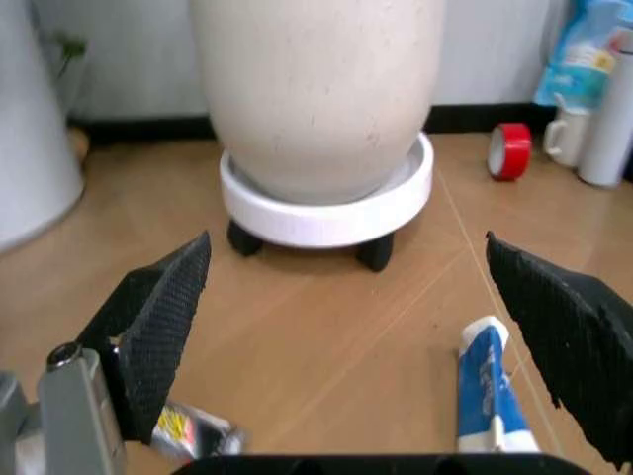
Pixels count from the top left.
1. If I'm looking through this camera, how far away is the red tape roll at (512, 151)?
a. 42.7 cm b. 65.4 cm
b.
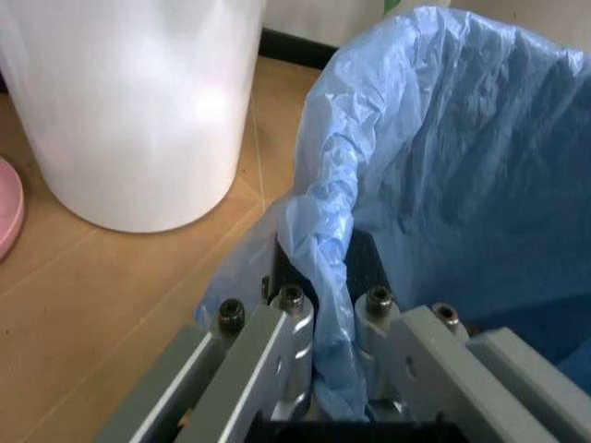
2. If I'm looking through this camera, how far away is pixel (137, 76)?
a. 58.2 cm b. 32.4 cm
b.
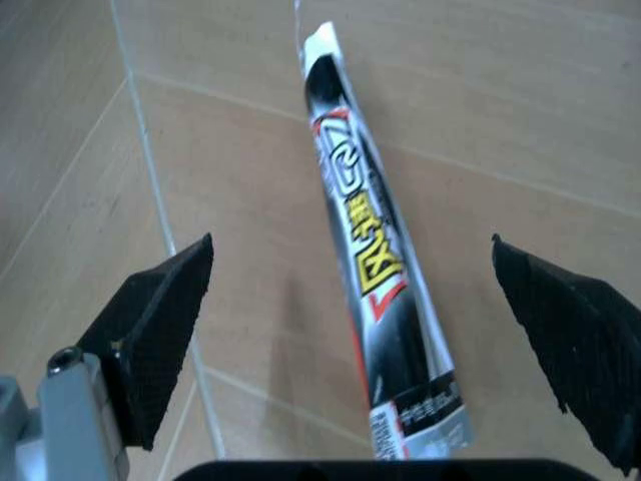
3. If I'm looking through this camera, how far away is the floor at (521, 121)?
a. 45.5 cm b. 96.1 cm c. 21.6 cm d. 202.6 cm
c.
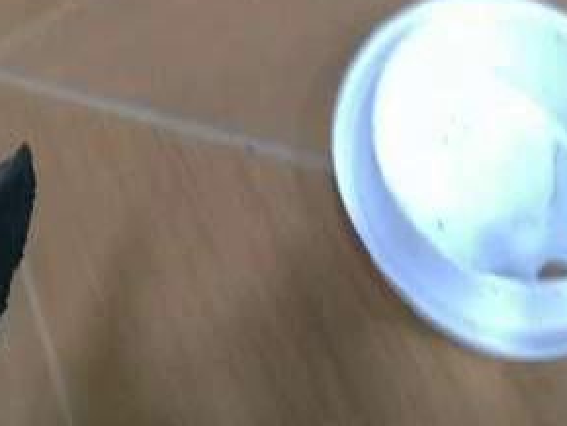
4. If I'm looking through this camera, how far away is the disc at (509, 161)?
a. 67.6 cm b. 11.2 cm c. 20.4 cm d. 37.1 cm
c.
